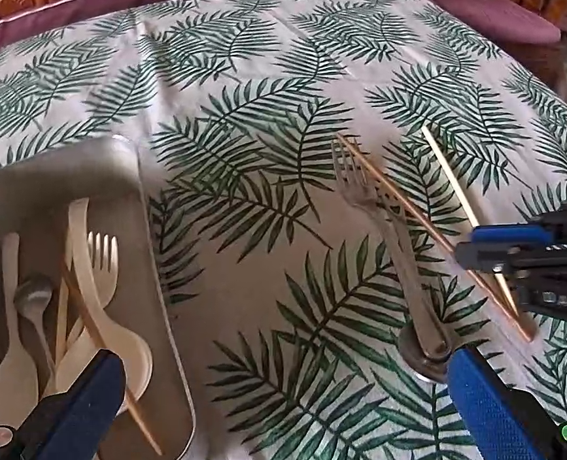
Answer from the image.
How much extra depth does point x=305, y=240 have over point x=161, y=332? (Unit: mm)
Answer:
47 mm
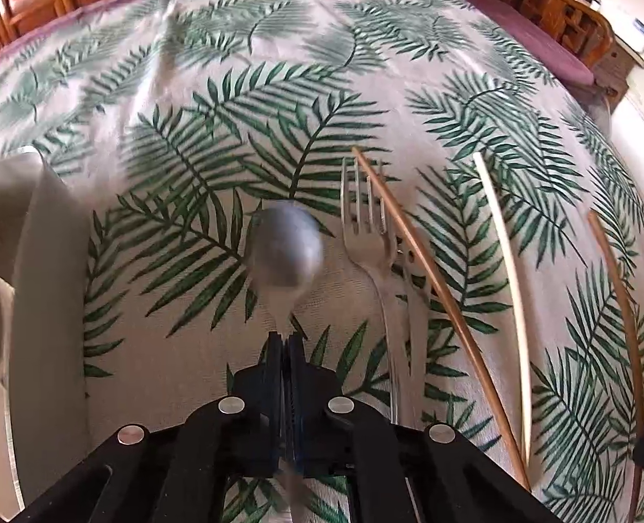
How much extra depth does point x=19, y=159 have over point x=24, y=333? (Unit: mm)
Answer:
25 mm
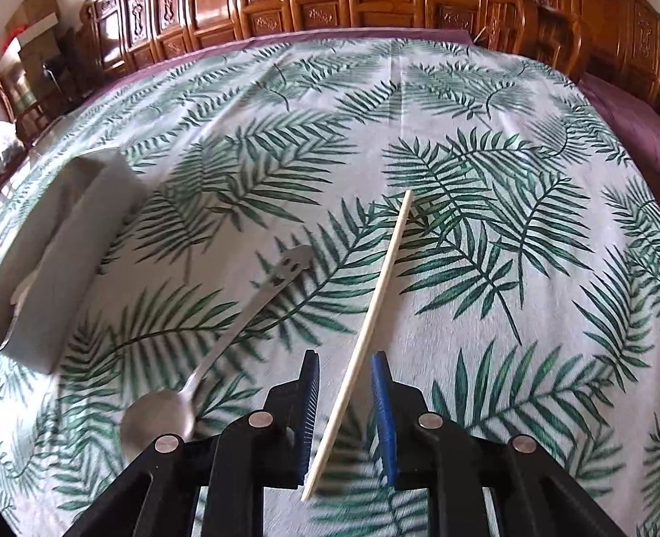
How much extra depth does point x=373, y=176 have over point x=332, y=374? (Unit: mm)
Answer:
74 mm
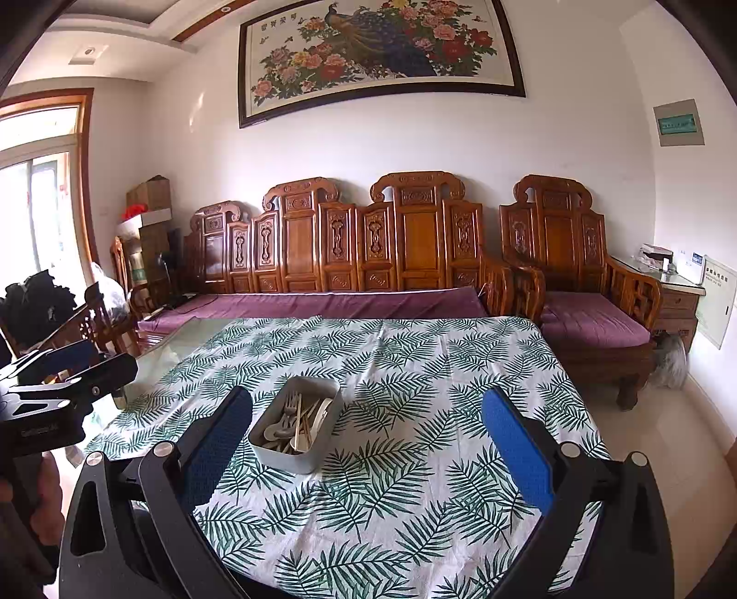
How much extra depth does point x=312, y=82 have over point x=457, y=364? (Unit: mm)
Answer:
631 mm
